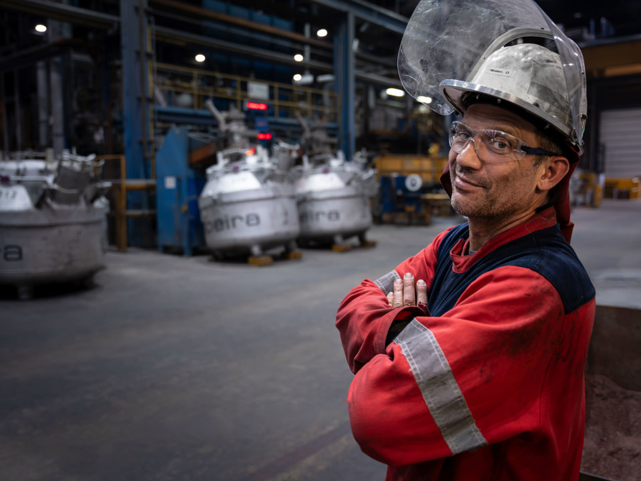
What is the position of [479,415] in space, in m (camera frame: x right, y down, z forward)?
(0.33, 0.36, 1.05)

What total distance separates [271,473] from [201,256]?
7202mm

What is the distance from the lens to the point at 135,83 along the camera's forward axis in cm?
995

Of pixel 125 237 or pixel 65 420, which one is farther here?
pixel 125 237

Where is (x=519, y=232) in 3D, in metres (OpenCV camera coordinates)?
(0.48, -0.02, 1.23)

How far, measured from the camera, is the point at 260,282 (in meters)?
6.88

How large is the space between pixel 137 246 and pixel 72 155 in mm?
4391

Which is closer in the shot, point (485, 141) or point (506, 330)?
point (506, 330)

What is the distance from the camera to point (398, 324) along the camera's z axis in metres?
1.28

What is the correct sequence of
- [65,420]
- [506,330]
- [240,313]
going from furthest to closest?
[240,313], [65,420], [506,330]

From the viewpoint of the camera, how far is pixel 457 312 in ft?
3.57

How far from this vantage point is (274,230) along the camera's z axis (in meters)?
8.23

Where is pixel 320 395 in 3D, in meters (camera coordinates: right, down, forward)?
(0.00, 1.05, 3.43)

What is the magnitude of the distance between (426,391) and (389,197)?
14.1 m

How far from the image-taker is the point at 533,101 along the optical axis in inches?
46.7

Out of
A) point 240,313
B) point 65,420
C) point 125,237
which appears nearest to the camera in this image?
point 65,420

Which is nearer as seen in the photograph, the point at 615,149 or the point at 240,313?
the point at 240,313

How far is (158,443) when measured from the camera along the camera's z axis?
9.27ft

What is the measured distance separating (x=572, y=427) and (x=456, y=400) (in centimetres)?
41

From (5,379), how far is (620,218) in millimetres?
17175

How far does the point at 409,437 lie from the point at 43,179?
6.21m

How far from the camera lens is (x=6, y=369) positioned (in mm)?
3848

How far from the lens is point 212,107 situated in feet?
29.9
